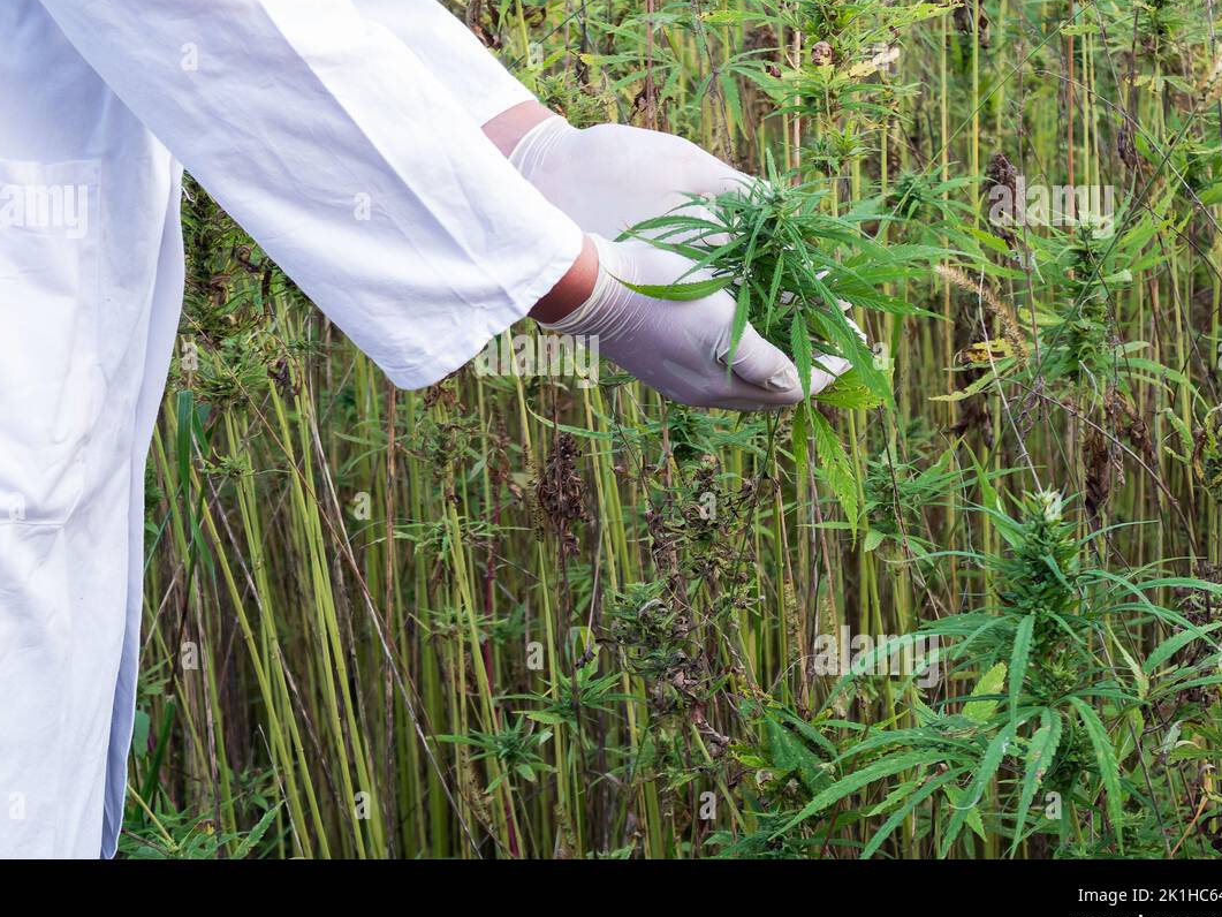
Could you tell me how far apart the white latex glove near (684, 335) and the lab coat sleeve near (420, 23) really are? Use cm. 28.2 cm.
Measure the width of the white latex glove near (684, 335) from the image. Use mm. 80 mm.
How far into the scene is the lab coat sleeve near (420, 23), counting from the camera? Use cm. 147.7 cm.
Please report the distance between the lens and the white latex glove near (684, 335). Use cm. 140.3 cm.
